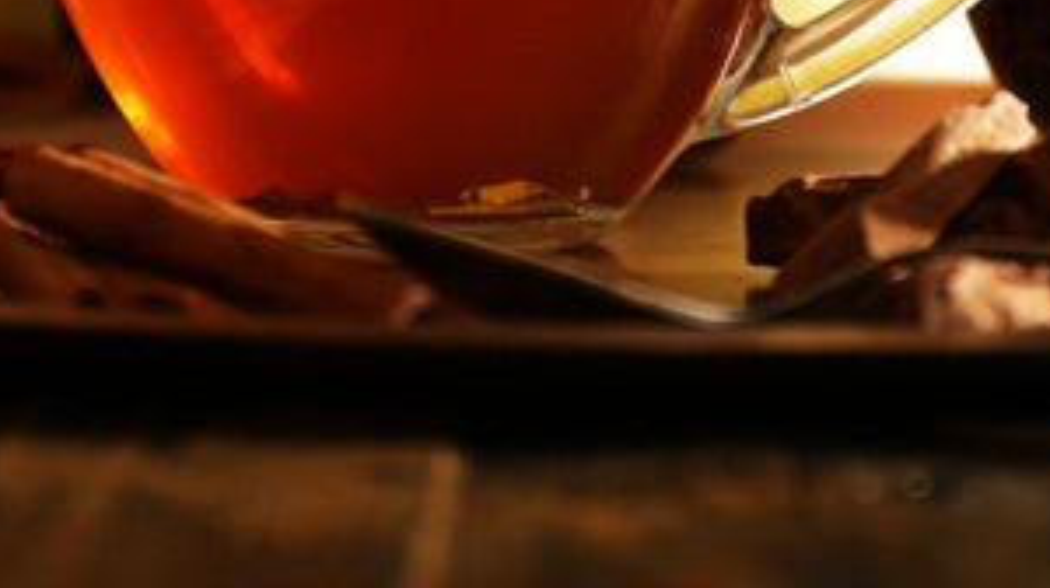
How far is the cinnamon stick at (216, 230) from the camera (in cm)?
49.2
